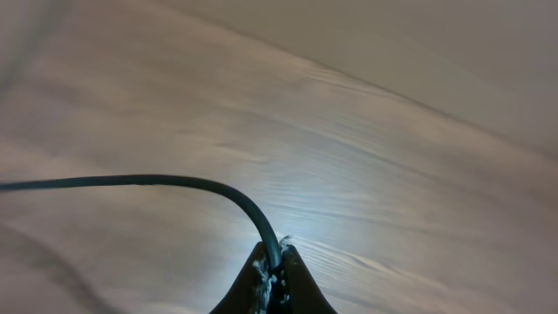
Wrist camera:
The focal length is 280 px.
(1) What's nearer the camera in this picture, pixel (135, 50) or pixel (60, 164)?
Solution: Pixel (60, 164).
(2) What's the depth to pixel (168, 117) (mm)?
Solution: About 540 mm.
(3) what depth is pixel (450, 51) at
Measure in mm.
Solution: About 511 mm.
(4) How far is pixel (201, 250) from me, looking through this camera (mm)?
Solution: About 486 mm.
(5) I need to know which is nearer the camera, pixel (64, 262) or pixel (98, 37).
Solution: Pixel (64, 262).
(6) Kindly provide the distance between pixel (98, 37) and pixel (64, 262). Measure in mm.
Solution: About 420 mm.
